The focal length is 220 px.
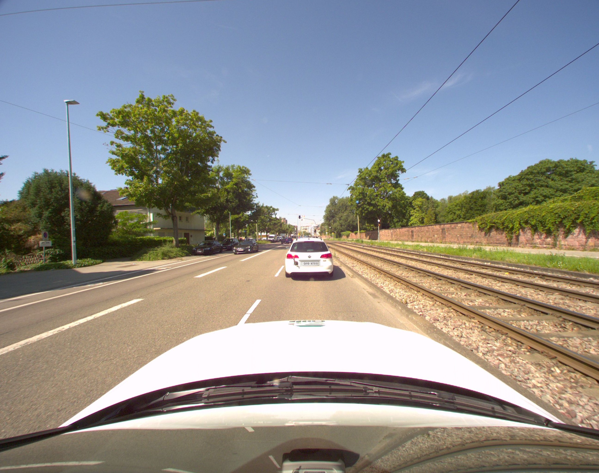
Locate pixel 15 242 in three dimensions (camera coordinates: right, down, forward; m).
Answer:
(-19.34, 0.46, 15.05)

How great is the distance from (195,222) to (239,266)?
32.9m

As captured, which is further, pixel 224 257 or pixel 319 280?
pixel 224 257

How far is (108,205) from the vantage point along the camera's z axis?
1730 centimetres

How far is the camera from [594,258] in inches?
290

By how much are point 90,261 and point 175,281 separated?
12223 mm

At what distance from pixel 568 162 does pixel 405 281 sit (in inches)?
2903

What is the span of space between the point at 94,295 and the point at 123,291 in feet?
2.07

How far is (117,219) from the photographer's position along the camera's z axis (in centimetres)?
1934

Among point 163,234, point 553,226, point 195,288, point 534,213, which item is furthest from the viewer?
point 163,234

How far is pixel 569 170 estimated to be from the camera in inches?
1920

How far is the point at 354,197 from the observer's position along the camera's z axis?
139ft

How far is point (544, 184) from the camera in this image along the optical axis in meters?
50.1

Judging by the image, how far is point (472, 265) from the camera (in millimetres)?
10167

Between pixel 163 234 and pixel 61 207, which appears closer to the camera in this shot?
pixel 61 207

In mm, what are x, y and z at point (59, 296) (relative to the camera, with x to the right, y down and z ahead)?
(-7198, 1789, 6615)

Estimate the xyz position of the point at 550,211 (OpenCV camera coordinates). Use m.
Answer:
(14.28, -1.33, 12.99)

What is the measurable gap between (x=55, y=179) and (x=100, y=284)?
42.1 feet

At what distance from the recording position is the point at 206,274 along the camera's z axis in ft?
29.5

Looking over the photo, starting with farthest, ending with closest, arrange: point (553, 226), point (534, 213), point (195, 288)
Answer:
1. point (534, 213)
2. point (553, 226)
3. point (195, 288)

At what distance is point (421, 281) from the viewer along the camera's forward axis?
282 inches

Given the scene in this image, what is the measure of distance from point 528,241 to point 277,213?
216 ft

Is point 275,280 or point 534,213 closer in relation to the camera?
point 275,280
